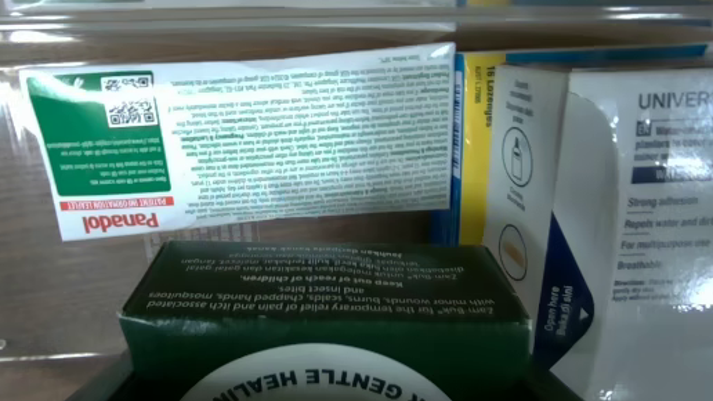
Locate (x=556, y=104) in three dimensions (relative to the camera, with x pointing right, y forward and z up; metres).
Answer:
(0.040, 0.092, 0.019)

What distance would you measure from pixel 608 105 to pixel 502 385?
5.6 cm

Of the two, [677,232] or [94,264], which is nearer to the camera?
[677,232]

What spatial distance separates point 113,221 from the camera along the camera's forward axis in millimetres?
129

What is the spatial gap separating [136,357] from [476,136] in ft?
0.33

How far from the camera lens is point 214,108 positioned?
122 mm

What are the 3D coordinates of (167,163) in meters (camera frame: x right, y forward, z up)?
(-0.054, 0.125, 0.011)

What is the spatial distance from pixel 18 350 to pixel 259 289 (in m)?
0.16

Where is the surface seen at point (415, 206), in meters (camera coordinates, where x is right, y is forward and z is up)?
(0.018, 0.140, -0.002)

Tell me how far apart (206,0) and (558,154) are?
0.12 m

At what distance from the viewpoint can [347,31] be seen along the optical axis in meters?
0.15

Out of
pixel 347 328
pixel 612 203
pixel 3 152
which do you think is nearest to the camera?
pixel 347 328

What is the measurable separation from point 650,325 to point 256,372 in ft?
0.28

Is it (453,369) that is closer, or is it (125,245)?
(453,369)

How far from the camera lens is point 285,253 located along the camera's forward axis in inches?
3.22

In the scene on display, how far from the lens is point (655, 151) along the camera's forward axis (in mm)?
89

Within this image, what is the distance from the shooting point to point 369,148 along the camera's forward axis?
13.1cm

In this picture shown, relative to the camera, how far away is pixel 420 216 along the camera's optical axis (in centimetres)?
14.9

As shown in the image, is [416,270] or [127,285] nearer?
[416,270]

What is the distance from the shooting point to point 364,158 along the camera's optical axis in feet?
0.43

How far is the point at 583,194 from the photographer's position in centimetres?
9.3

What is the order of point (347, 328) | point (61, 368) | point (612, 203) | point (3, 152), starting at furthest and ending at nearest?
point (61, 368), point (3, 152), point (612, 203), point (347, 328)
